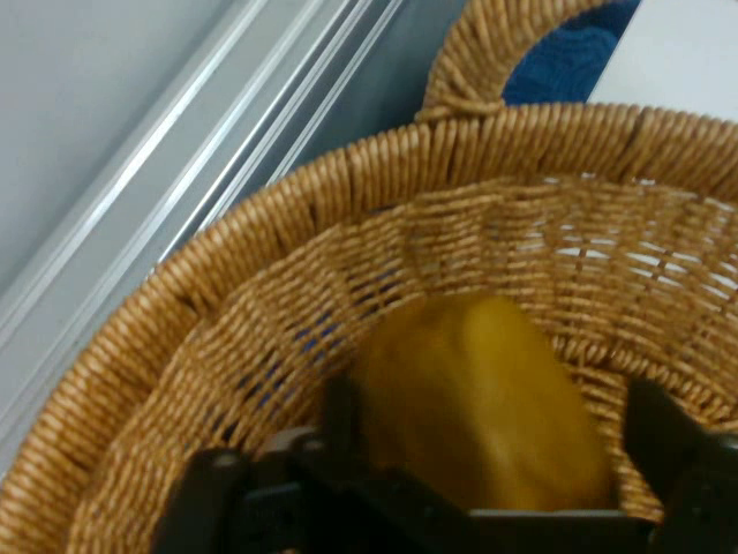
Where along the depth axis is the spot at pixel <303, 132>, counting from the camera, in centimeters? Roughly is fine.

39 centimeters

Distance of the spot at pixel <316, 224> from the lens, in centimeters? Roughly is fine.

19 centimeters

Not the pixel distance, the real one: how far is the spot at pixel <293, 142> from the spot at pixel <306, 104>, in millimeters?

22 millimeters

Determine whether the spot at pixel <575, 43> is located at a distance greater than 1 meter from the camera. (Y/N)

N

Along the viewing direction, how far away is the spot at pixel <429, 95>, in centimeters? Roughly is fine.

18 centimeters

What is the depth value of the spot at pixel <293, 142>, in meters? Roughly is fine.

0.39 meters

